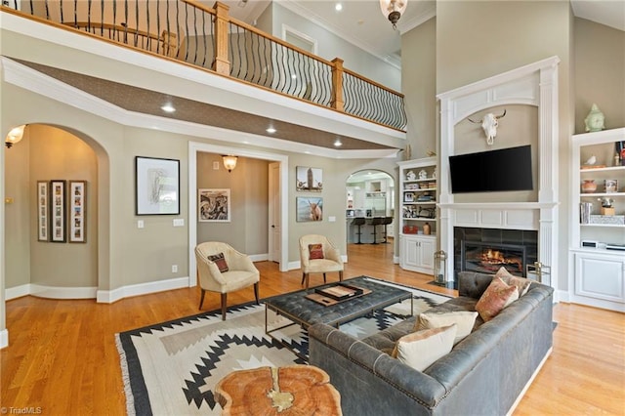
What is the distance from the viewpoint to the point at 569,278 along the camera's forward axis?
162 inches

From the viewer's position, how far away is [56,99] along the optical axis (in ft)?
10.8

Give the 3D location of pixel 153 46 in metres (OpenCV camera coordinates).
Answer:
(-3.62, -3.69, 6.45)

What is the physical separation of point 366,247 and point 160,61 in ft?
25.7

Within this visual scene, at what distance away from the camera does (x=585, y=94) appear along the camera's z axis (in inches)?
170

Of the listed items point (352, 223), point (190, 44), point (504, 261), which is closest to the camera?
point (504, 261)

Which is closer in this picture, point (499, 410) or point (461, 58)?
point (499, 410)

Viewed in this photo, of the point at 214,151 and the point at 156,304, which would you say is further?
the point at 214,151

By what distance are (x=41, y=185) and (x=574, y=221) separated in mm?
7977

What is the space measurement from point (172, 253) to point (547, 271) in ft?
19.3

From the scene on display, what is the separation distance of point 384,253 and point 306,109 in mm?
5315

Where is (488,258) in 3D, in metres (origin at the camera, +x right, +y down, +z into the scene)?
(3.12, 0.89, 5.00)

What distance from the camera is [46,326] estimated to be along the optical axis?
10.7ft

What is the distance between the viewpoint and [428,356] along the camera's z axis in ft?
4.59

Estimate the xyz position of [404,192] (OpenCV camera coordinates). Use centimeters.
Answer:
(214, -35, 655)

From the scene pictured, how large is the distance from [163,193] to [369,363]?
4.35 meters

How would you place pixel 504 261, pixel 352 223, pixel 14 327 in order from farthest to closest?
1. pixel 352 223
2. pixel 504 261
3. pixel 14 327

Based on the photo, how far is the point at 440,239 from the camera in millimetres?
5461

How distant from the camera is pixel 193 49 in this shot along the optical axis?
686 cm

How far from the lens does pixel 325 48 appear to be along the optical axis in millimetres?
6973

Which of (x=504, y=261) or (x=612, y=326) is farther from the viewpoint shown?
(x=504, y=261)

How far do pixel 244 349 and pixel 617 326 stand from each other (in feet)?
14.0

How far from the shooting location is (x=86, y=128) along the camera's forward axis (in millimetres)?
3701
